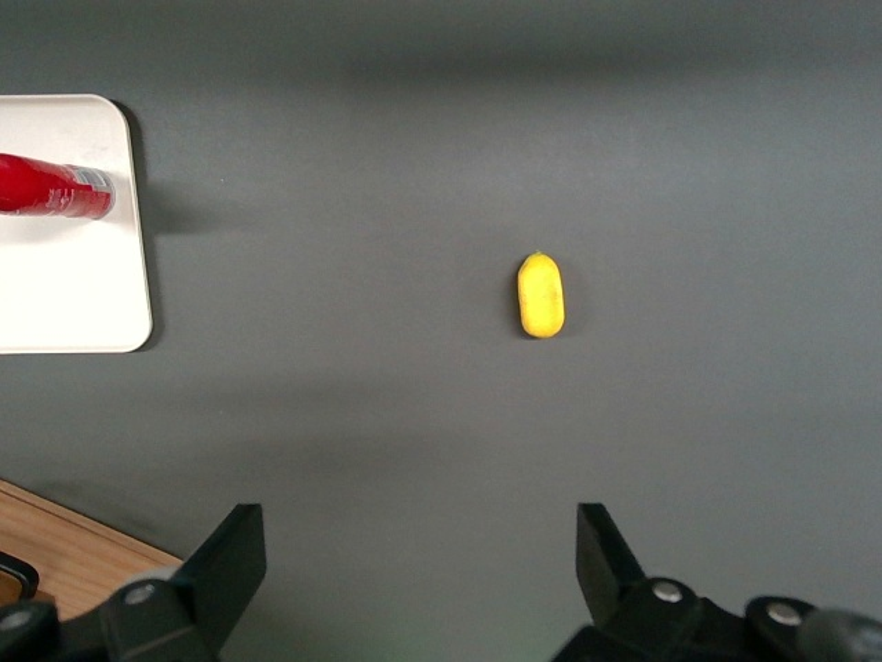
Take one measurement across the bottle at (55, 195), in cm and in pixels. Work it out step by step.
True size ≈ 4.7 cm
Endpoints: (55, 213), (57, 164)
Size in the image = √((57 - 55)² + (213 - 164)²) = 49 px
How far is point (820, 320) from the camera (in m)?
0.58
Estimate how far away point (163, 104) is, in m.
0.54
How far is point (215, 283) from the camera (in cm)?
57.3
